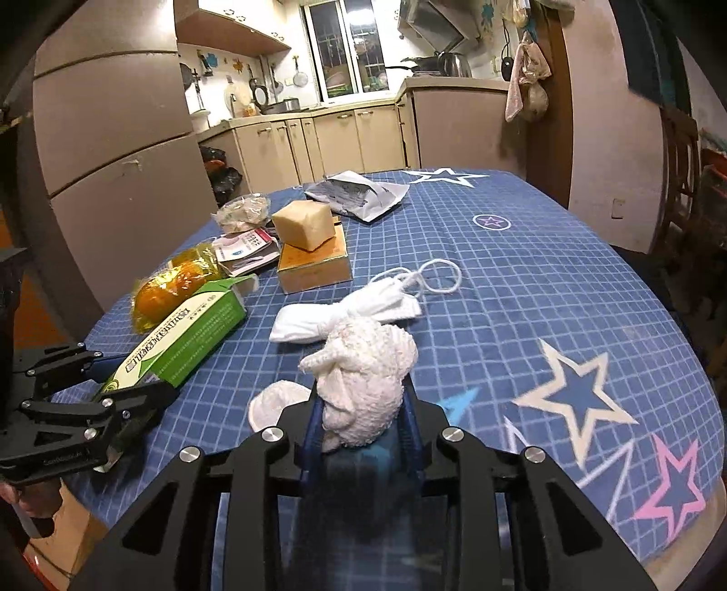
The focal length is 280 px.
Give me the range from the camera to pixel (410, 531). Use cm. 8.2 centimetres
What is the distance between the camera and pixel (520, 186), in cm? 36.2 centimetres
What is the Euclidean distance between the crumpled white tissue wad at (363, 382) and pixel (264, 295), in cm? 15.6 centimetres
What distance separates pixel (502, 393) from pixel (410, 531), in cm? 7.8 centimetres
